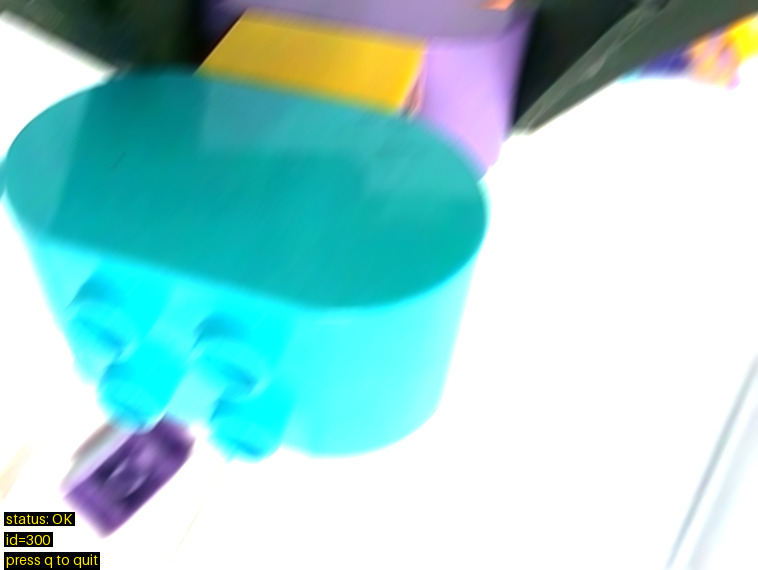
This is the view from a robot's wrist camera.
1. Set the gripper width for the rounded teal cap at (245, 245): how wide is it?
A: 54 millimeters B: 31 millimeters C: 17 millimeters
A
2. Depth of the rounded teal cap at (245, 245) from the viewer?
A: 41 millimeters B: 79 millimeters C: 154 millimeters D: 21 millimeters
B
